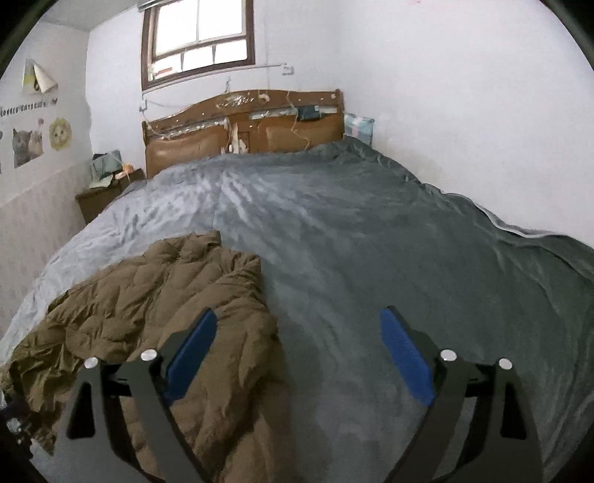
Query: Which of the two, pixel (313, 391) or pixel (465, 201), is further from the camera?
Result: pixel (465, 201)
Query: What is the depth value of pixel (134, 288)? (in inches)
Result: 16.0
Query: please estimate depth for pixel (483, 152)
(in inches)
Result: 23.9
Query: From this vantage point, how far off is pixel (253, 183)? (in inches)
Result: 41.9
